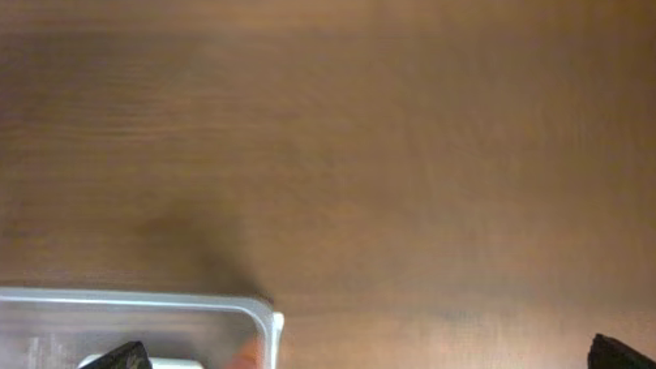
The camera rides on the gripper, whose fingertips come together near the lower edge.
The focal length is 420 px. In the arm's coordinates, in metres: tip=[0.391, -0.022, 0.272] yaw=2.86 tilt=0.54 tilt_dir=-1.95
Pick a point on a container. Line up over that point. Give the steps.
Container: pixel (20, 331)
Where the gripper would land: (335, 286)
Gap right in the picture ≈ -0.268 m
Gap up in the picture ≈ -0.040 m
Picture right, in the arm's axes = (cos(yaw), sin(yaw)) = (cos(2.86), sin(2.86)) = (-0.961, 0.278)
Picture up, in the arm's axes = (-sin(yaw), cos(yaw)) = (-0.278, -0.961)
Move = gap right × picture right + gap up × picture up = -0.268 × (-0.961, 0.278) + (-0.040) × (-0.278, -0.961) = (0.269, -0.036) m
Target = tip + move = (0.391, -0.022) + (0.269, -0.036) = (0.660, -0.058) m
Length of the move = √(0.269² + (-0.036)²) = 0.271 m
Already lined up (within 0.02 m)? 0.271 ≥ 0.02, so no
